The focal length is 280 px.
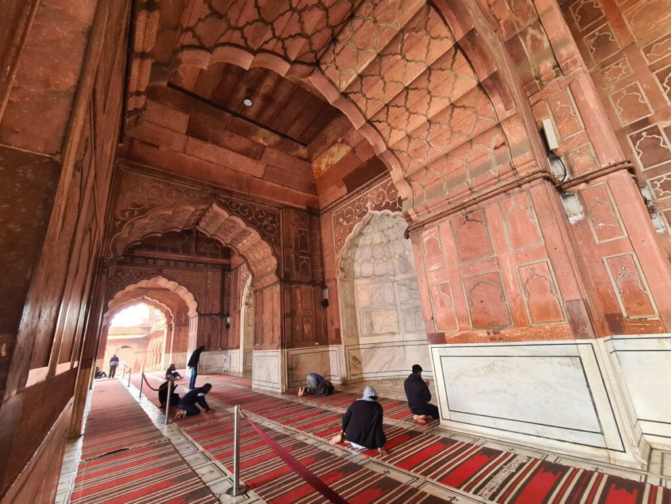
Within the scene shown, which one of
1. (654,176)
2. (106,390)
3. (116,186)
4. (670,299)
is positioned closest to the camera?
(670,299)

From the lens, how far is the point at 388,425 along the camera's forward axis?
366 cm

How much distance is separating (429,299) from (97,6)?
13.1 feet

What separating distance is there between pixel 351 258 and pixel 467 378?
409 cm

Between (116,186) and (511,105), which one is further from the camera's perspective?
(116,186)

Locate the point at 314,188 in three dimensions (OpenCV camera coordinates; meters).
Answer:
(-0.55, -1.68, 7.54)

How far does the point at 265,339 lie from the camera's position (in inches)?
264

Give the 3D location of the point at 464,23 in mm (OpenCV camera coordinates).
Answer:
(1376, -2428, 3023)

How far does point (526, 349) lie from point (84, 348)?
5782 mm

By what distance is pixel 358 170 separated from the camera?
655 cm

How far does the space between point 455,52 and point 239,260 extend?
10.0m

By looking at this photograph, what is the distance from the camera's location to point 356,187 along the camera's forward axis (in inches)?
261

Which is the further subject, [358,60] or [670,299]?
[358,60]

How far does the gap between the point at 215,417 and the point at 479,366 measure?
4018 mm

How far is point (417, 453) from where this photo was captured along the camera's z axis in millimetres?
2803

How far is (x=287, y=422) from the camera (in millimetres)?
4004

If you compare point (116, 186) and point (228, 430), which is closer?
point (228, 430)

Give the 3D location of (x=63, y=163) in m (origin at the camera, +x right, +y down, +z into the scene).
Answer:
(-0.68, -0.22, 0.71)

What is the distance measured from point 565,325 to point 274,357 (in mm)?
5274

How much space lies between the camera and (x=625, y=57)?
3.74m

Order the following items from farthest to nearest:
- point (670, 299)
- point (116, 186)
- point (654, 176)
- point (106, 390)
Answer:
point (106, 390) → point (116, 186) → point (654, 176) → point (670, 299)

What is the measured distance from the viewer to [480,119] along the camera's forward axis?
355cm

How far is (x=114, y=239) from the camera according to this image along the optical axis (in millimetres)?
4793
